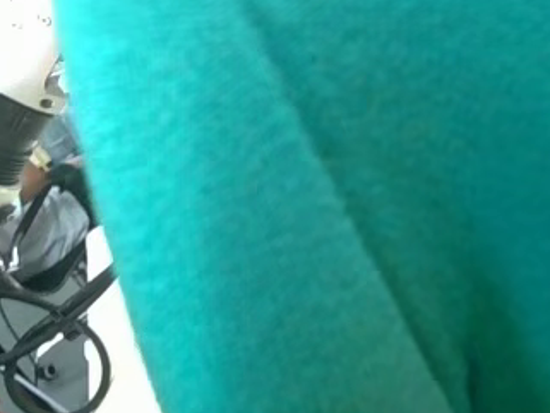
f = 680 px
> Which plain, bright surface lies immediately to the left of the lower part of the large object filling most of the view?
A white surface lies next to the lower left edge of the large teal object.
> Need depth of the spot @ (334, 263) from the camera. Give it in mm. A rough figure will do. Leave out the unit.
53
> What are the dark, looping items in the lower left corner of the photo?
Black cables
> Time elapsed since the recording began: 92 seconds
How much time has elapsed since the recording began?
The time elapsed since the recording began is 92 seconds.
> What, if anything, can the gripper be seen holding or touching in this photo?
No gripper fingers are clearly visible, so it cannot be determined whether anything is being held or touched.
